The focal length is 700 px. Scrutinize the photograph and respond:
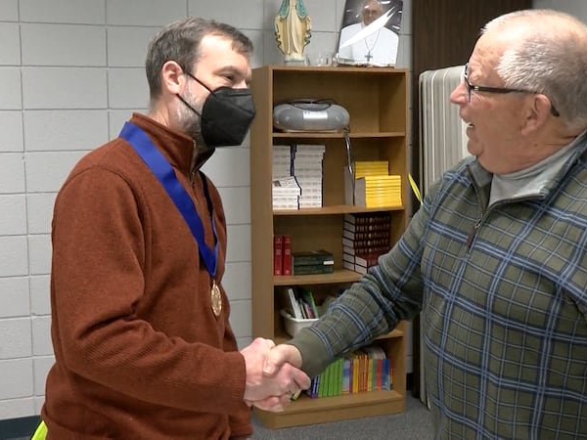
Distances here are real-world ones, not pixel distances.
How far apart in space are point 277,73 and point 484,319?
2599 millimetres

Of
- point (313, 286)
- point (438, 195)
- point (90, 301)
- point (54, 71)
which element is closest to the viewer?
point (90, 301)

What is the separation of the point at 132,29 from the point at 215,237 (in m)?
2.11

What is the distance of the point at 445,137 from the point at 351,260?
858 millimetres

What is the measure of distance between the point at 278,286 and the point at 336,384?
2.07 ft

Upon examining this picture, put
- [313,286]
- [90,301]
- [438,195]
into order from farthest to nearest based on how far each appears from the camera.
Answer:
[313,286], [438,195], [90,301]

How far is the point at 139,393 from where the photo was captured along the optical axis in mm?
1529

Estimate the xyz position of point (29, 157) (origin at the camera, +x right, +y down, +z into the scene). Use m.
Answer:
(-1.31, -0.31, 3.47)

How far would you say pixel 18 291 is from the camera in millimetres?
3513

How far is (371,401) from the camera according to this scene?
3.87 meters

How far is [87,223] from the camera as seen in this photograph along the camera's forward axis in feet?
4.87

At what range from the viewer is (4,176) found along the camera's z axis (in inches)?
135

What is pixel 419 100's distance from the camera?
13.5 feet

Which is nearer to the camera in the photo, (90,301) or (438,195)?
(90,301)

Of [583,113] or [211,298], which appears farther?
[211,298]

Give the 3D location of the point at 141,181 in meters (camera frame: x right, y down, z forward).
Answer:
(-0.35, -0.09, 1.61)

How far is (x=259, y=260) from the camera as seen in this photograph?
12.5 feet

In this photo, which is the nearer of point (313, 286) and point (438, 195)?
point (438, 195)

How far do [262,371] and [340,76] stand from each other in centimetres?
259

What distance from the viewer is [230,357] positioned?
163 centimetres

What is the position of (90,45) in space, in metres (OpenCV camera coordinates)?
(-1.02, -0.88, 3.52)

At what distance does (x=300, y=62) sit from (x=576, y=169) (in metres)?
2.36

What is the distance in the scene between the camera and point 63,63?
348 centimetres
